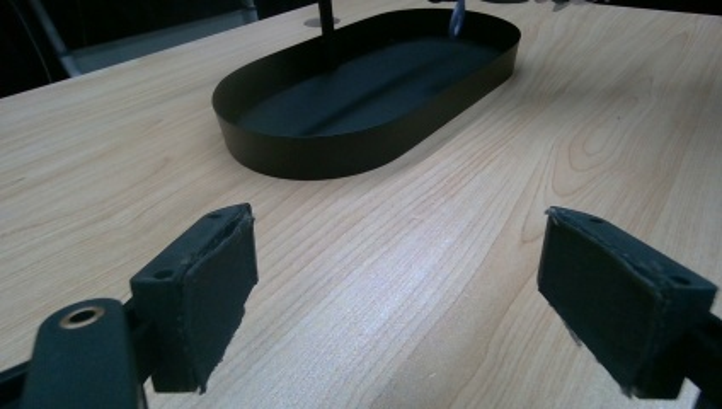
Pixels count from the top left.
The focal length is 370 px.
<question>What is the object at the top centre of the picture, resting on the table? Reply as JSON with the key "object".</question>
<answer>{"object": "dark oval tray"}</answer>
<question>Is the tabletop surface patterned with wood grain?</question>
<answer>Yes, it is.</answer>
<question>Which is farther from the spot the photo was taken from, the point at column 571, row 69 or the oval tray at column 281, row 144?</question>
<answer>point at column 571, row 69</answer>
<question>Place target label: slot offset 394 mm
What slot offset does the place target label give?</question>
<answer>394 mm</answer>
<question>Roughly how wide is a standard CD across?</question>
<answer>About 12 centimetres.</answer>
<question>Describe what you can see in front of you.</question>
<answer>A light wood-grain table fills most of the view, with a dark, low-walled oval tray standing towards the back. Two dark gripper fingers with worn edges reach in from the lower left and lower right. The area beyond the table at the upper left is dark.</answer>
